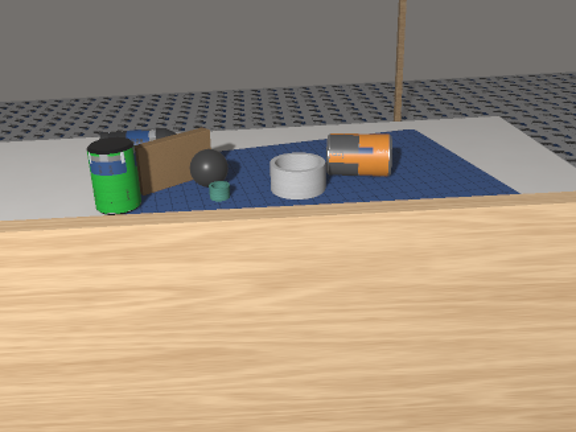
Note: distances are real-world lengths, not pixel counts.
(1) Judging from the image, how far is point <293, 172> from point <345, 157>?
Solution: 11.3 centimetres
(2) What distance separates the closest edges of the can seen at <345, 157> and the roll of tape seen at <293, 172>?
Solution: 1.3 centimetres
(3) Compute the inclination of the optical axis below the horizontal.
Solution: 26°
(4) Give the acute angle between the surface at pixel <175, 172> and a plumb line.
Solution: 0°
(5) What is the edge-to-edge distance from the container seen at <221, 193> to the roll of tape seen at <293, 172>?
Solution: 7.1 centimetres
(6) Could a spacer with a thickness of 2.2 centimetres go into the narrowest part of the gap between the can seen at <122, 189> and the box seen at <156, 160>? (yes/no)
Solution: no
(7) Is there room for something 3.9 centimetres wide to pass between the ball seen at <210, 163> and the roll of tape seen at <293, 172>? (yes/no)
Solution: yes
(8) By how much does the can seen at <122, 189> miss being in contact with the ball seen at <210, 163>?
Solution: 9.3 centimetres
